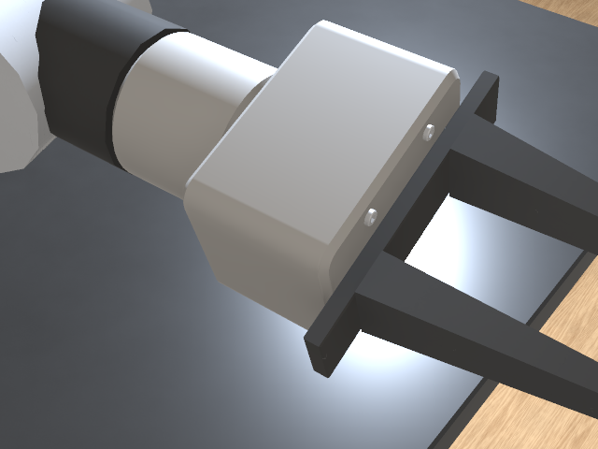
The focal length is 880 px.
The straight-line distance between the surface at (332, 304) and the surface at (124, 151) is 0.09 m.
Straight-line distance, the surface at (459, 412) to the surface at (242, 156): 0.26 m.
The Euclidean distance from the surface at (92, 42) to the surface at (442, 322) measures 0.15 m.
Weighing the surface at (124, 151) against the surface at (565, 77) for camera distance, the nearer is the surface at (124, 151).
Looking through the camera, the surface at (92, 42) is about 0.30 m away.
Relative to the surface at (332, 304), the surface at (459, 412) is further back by 0.22 m.
